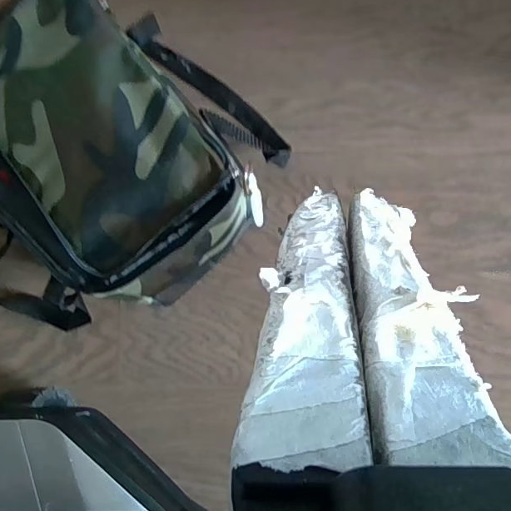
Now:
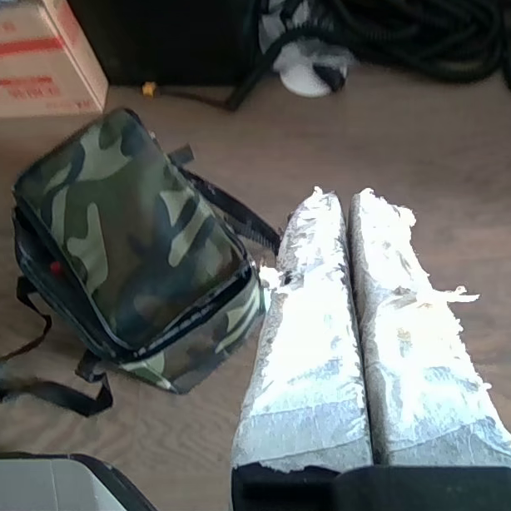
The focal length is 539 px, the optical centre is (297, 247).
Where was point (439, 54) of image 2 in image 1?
out of view
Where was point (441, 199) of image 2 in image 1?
[457, 77]
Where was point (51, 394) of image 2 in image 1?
[25, 307]
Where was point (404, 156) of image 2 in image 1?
[416, 21]
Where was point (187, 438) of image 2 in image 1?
[175, 350]
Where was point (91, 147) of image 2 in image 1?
[29, 23]
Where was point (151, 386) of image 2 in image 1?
[132, 301]
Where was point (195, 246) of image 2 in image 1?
[166, 154]
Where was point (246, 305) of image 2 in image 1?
[231, 217]
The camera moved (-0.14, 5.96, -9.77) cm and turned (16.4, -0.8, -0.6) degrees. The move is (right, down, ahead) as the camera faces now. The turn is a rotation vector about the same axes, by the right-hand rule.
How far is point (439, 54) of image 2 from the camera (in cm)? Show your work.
Same point in image 1: out of view, so can't triangulate
Depth ≈ 93.1 cm
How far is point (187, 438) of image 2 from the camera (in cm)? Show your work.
Same point in image 1: (175, 350)
Lens distortion: small
Corrected for the turn = (175, 350) rotated by (-16.4, 0.8, 0.6) degrees = (169, 522)
Parallax in y = 522 − 438 = 84 px
Pixels from centre = 522 − 247 = 275 px
Depth = (focal length × move down − pixels from centre × move ahead) / parallax = (539 × 5.96 − 275 × (-9.77)) / 84 = (3212.44 − (-2686.75)) / 84 = 5899.19 / 84 = 70.2 cm
